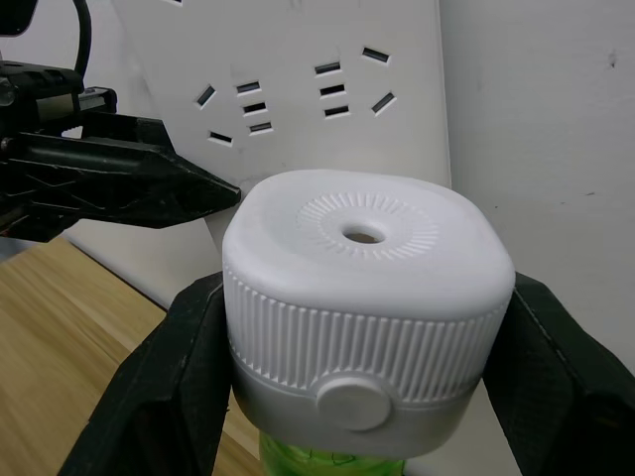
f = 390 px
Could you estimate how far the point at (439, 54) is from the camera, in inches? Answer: about 4 in
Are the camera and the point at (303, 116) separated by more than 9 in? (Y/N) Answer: N
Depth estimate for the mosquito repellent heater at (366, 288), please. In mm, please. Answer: about 62 mm
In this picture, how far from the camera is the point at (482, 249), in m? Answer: about 0.07 m
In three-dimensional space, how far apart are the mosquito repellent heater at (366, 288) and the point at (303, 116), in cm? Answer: about 7 cm
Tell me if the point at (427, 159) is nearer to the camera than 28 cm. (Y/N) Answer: Y
